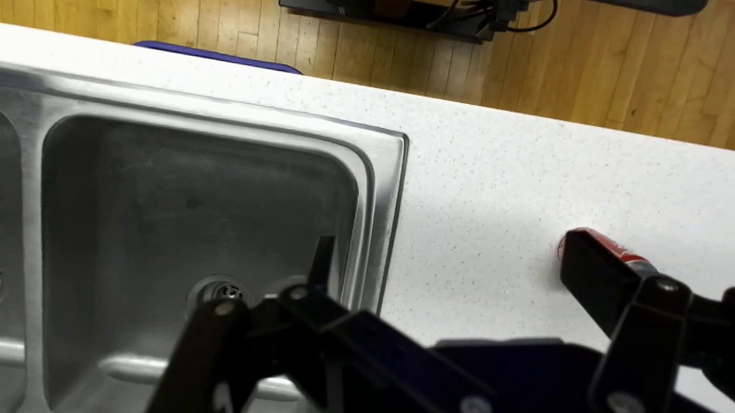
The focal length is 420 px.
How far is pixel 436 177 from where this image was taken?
491 millimetres

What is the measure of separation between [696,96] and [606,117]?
0.994 feet

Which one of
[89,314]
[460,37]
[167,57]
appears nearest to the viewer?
[167,57]

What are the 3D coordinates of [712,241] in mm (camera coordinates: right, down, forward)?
(419, 43, 517)

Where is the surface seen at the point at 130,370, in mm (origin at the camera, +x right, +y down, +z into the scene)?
(-344, 234, 602)

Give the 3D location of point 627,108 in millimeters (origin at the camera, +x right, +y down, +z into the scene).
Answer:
(843, -326, 1386)

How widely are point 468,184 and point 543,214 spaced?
99 mm

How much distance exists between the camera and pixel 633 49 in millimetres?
1346

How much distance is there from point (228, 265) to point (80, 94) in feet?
0.969

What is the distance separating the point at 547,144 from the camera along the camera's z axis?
488 millimetres

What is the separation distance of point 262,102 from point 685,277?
1.820ft

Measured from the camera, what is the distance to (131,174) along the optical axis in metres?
0.585

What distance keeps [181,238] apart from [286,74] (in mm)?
310

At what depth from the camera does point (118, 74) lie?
17.53 inches

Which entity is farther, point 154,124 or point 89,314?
point 89,314

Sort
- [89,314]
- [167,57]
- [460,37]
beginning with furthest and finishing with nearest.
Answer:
[460,37] → [89,314] → [167,57]

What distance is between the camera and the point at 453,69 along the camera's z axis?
1.333m

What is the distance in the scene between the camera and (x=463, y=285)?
524 mm

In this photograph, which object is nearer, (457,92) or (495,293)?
(495,293)

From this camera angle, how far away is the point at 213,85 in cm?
45.4

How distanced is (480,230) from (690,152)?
0.845ft

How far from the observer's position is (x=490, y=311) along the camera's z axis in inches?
20.94

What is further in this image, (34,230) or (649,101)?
(649,101)
